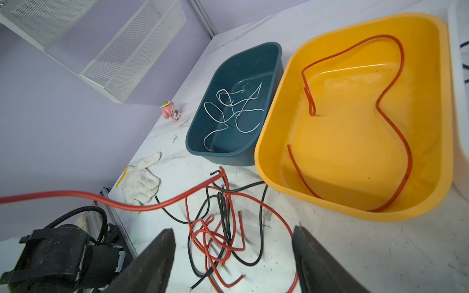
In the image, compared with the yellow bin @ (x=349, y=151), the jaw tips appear lower.
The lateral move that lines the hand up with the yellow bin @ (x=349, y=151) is 156 millimetres to the right.
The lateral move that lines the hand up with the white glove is 230 millimetres to the left.
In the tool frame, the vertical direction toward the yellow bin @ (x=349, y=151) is down.
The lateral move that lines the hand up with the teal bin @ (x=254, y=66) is 58 millimetres to the right.
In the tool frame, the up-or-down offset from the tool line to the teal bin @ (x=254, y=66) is 61 millimetres up.
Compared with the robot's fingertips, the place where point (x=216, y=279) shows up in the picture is lower.
